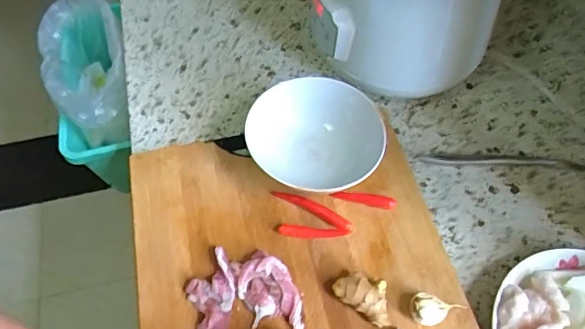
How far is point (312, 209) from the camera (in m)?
0.464
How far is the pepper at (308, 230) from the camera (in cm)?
45.8
